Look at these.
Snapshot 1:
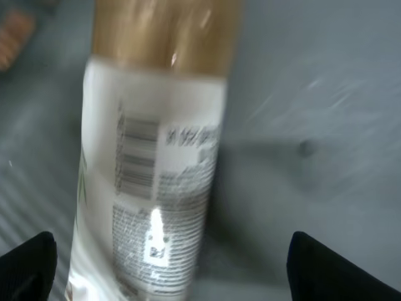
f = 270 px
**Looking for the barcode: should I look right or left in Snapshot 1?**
left

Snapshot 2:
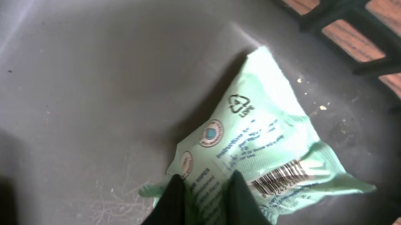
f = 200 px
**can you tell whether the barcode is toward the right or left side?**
right

